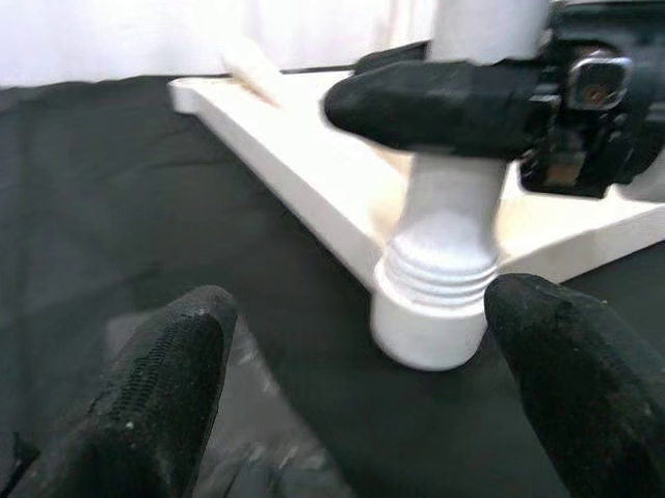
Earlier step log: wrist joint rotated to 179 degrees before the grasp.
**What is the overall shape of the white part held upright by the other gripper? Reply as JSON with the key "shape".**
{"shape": "cylindrical"}

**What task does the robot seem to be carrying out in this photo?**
Assembling furniture, likely fitting a leg to a tabletop

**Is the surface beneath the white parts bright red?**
No, it's black

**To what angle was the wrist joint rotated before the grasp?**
179 degrees

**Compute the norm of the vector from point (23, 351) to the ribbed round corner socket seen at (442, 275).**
about 19.9 cm

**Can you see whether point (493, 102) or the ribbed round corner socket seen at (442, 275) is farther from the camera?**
the ribbed round corner socket seen at (442, 275)

